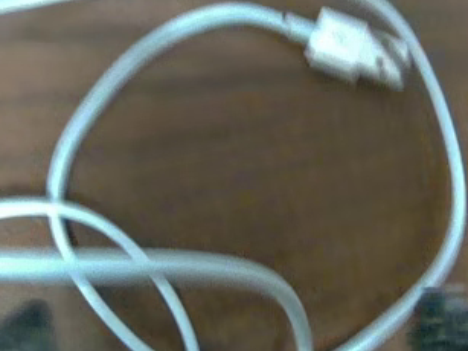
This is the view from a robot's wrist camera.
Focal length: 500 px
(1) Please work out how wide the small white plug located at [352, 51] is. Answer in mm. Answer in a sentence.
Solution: Edge to edge, the small white plug located at [352, 51] spans 16 millimetres.
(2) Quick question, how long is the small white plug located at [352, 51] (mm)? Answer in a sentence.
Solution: The estimated length of the small white plug located at [352, 51] is 28 millimetres.
